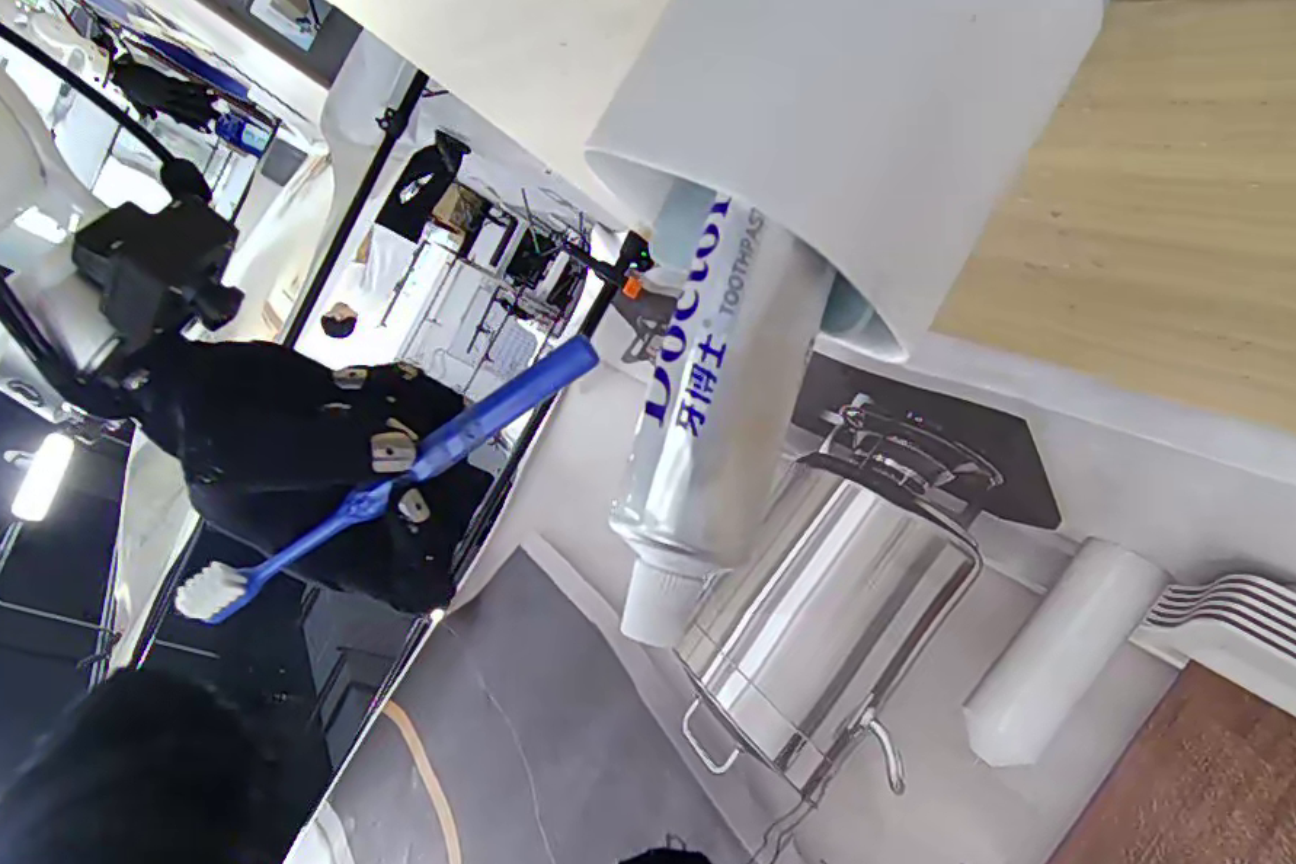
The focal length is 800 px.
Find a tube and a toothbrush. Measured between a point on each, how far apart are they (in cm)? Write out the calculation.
Tube: pixel (752, 301), depth: about 17.3 cm
Toothbrush: pixel (216, 592), depth: about 32.2 cm
Offset across the image: about 22.7 cm
Depth offset = 32.2 - 17.3 = 14.9 cm
Straight-line distance = sqrt(offset across the image^2 + depth offset^2) = sqrt(22.7^2 + 14.9^2) = 27.2 cm
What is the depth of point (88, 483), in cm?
391.4
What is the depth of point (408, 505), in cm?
33.0
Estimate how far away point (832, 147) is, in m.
0.170
